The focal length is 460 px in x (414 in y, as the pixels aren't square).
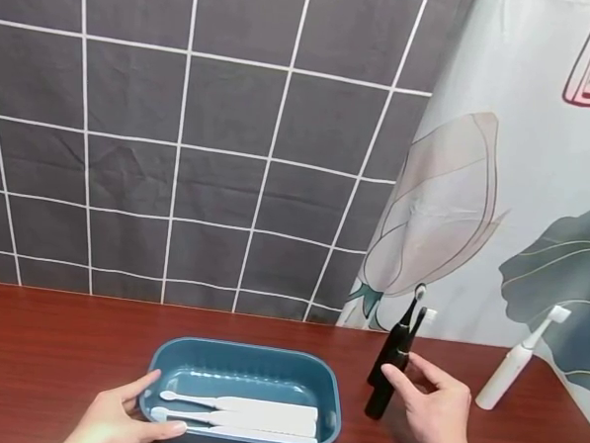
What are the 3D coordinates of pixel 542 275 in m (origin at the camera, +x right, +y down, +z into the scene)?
(0.382, 0.097, 0.783)

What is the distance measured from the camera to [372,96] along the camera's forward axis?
614mm

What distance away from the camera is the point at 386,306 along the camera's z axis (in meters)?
0.760

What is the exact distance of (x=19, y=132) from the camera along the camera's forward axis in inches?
23.69

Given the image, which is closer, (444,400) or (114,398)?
(114,398)

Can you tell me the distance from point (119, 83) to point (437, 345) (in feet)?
2.183

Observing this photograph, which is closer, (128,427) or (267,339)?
(128,427)

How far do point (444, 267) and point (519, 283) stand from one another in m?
0.135

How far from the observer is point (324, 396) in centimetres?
59.7

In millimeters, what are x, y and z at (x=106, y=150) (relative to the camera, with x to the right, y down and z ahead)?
(-256, -109, 619)

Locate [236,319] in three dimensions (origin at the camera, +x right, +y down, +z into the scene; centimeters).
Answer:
(-9.8, 18.5, 76.8)

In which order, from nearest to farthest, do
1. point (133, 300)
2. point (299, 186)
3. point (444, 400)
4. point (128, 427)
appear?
point (128, 427) → point (444, 400) → point (299, 186) → point (133, 300)

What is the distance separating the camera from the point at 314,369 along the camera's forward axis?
0.617 meters

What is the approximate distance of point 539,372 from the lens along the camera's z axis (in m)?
0.790

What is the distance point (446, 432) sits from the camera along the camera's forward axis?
1.660ft

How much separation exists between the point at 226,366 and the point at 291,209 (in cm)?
26.9

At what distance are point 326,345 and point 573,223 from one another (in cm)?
40.8

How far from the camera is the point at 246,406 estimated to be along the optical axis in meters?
0.585

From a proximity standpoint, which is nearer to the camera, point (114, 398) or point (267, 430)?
point (114, 398)

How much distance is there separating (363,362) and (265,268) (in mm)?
224

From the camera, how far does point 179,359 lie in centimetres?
60.6

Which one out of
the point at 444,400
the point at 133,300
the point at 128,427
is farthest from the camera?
the point at 133,300

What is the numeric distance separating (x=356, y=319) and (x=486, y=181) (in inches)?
12.18
